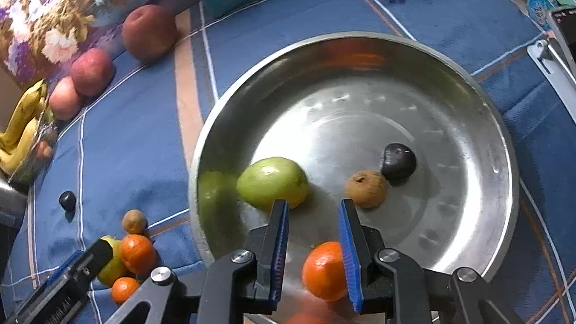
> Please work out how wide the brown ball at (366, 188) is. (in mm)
Somewhere near 29mm.
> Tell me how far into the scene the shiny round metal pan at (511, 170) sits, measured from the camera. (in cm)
It's 14cm away.
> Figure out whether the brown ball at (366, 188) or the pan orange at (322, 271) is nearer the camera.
The pan orange, I think.
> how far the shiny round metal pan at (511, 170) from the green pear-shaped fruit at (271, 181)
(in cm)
The distance is about 16cm.
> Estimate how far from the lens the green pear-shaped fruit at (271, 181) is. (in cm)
It's about 16cm away.
